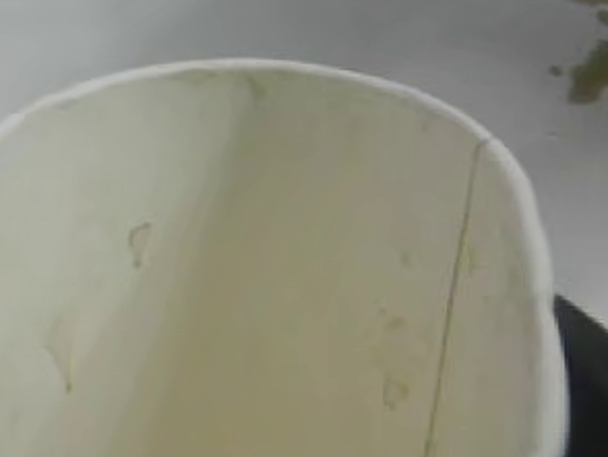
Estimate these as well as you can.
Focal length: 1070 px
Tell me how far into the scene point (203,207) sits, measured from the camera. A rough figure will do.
14 cm
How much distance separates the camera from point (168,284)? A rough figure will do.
15 cm
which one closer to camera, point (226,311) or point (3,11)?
point (226,311)
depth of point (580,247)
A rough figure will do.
26 cm
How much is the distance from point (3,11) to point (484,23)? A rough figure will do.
13 cm
